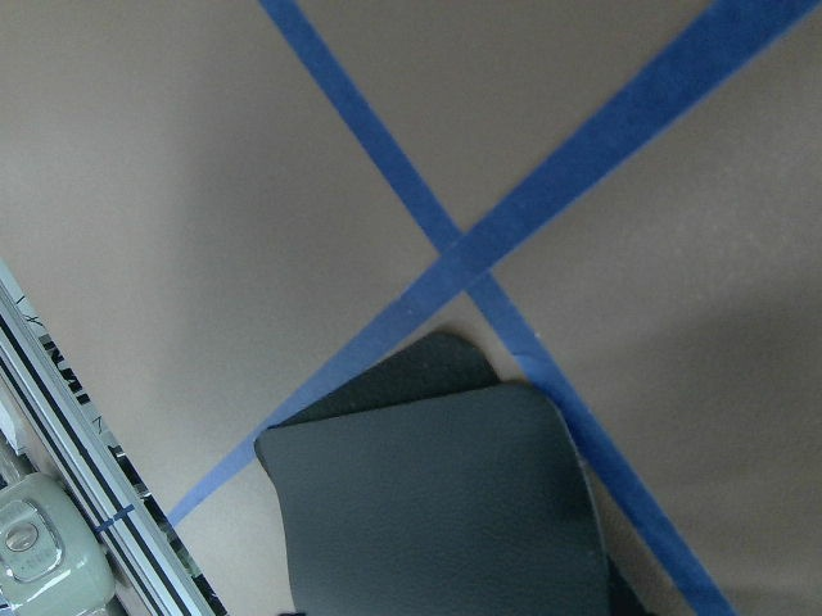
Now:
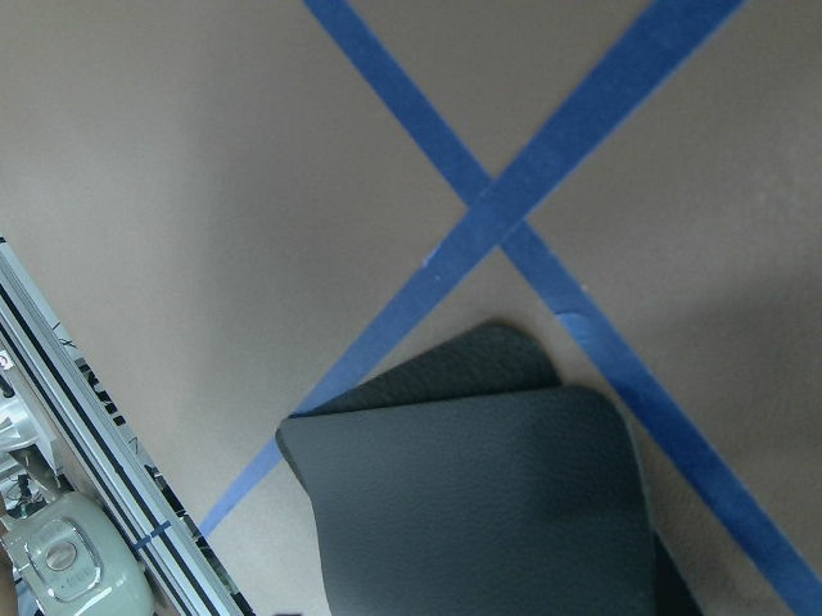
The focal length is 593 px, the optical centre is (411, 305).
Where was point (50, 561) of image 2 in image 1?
[10, 542]
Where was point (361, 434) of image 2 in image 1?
[332, 443]
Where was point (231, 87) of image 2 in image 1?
[224, 117]
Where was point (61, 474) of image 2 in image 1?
[22, 453]
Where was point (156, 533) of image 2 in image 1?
[119, 516]
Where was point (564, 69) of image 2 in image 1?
[527, 151]
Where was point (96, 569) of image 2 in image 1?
[58, 550]
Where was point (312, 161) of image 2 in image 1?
[298, 194]
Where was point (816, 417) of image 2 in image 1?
[722, 461]
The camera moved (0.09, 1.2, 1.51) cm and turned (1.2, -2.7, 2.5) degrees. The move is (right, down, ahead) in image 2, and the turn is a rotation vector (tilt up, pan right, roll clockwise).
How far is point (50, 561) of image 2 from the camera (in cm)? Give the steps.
In image 1: (10, 542)
Lens distortion: small
Without the rotation = (10, 542) rotated by (-1.2, 2.7, -2.5) degrees = (57, 566)
Parallax in x = 57 - 50 = 7 px, too small to triangulate
Depth: about 84.0 cm
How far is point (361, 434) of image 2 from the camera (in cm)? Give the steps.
In image 1: (332, 443)
Lens distortion: small
Without the rotation = (332, 443) rotated by (-1.2, 2.7, -2.5) degrees = (366, 458)
Parallax in y = 458 - 434 = 24 px
Pixels from centre = 458 - 305 = 153 px
Depth = (focal length * move down - pixels from centre * move ahead) / parallax = (593 * 1.2 - 153 * 1.51) / 24 = (711.6 - 231.03) / 24 = 480.57 / 24 = 20.0 cm
